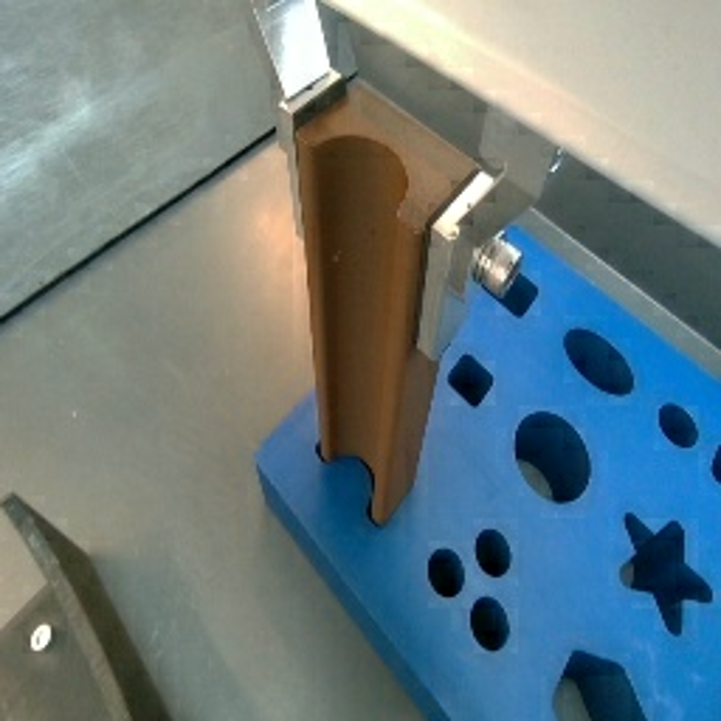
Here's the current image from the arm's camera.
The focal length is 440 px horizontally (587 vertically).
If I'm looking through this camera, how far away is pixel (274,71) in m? Looking through the camera, pixel (274,71) is about 0.117 m away.
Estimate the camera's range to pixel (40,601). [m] Pixel (40,601) is at a depth of 0.254 m.
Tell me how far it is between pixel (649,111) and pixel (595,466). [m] The Euclidean distance from pixel (649,111) to pixel (595,466) measures 0.218 m.
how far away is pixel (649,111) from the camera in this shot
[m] The range from the camera to pixel (649,111) is 0.064 m.
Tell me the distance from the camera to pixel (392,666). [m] Pixel (392,666) appears at a camera distance of 0.231 m.
